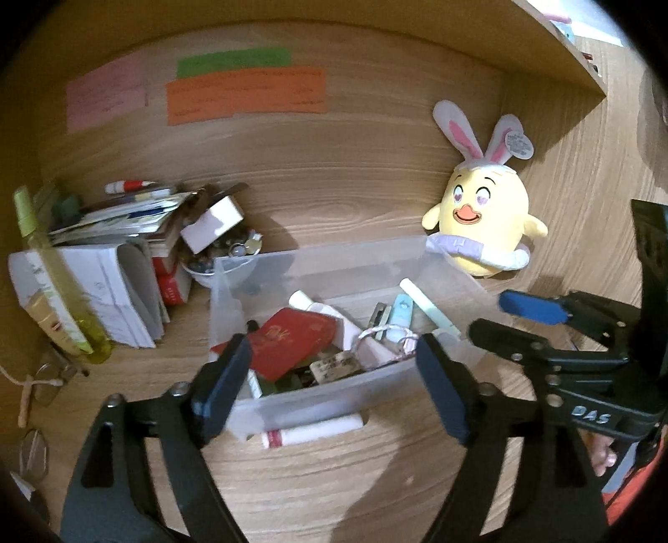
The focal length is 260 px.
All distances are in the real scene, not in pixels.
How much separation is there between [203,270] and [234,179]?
0.426 feet

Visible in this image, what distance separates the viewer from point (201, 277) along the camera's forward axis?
27.3 cm

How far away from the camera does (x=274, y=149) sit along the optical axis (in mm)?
306

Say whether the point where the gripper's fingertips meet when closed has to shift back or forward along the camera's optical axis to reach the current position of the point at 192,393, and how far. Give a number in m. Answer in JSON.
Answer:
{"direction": "back", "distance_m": 0.064}

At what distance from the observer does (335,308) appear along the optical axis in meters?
0.31

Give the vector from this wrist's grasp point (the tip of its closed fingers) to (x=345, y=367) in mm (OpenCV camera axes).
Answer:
(10, 51, 88)

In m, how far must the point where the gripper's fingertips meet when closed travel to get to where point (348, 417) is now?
0.10

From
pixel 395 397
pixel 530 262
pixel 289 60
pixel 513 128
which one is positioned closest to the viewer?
pixel 395 397

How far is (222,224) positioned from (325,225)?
170 millimetres

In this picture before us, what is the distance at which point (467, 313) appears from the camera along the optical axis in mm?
258

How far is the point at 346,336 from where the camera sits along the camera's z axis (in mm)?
257

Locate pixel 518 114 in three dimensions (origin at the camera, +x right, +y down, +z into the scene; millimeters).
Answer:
(312, -265, 290)

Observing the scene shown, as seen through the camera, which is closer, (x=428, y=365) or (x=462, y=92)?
(x=428, y=365)

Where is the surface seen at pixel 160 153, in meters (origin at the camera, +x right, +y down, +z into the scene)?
(-0.228, -0.153, 0.255)

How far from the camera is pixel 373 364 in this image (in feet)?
0.77

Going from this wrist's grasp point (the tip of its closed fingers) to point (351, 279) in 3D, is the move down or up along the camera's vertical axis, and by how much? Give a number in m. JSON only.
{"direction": "up", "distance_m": 0.024}

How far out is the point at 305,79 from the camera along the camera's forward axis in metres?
0.26

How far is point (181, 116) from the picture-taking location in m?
0.24

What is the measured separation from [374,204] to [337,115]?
0.506 ft

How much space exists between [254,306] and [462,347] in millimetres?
226

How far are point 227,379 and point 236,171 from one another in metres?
0.30

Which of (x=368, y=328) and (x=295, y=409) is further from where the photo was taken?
(x=368, y=328)

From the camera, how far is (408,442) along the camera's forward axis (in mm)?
180

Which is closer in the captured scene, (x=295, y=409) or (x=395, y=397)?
(x=295, y=409)

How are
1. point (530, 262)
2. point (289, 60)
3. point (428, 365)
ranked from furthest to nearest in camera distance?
1. point (530, 262)
2. point (289, 60)
3. point (428, 365)

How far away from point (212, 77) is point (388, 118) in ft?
0.81

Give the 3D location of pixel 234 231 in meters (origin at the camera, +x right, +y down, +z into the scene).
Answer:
(-0.130, -0.051, 0.313)
